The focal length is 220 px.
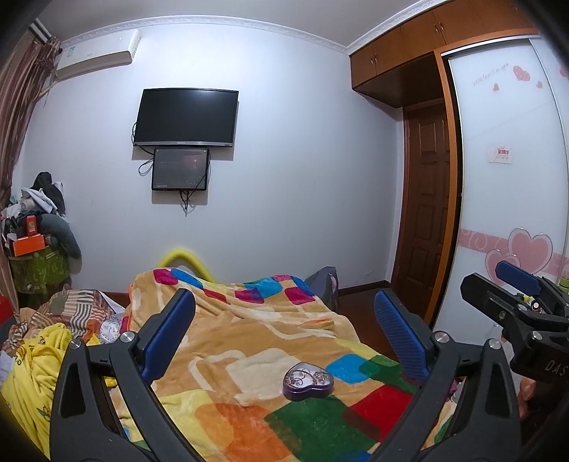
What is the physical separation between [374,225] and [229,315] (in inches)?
72.27

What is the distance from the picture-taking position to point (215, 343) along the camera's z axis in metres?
0.48

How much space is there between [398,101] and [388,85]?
37.3cm

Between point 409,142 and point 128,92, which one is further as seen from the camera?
point 409,142

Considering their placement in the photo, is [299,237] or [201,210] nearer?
[201,210]

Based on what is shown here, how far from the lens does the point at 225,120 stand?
135.8cm

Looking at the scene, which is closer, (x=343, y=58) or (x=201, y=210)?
(x=201, y=210)

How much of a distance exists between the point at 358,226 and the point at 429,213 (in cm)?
72.6

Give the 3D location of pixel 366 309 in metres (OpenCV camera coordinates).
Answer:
(0.744, 0.737, 1.820)

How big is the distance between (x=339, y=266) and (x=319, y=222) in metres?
0.49

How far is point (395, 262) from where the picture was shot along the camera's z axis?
2161 mm

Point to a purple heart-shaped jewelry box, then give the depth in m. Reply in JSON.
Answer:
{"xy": [308, 381], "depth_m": 0.370}

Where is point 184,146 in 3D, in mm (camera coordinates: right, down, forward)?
(-686, -567, 1310)

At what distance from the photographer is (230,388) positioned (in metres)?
0.35

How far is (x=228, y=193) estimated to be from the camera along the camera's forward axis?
5.027ft

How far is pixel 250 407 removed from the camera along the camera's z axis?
0.30 metres

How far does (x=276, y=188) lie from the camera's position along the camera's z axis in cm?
165.3

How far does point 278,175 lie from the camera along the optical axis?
164.2 centimetres
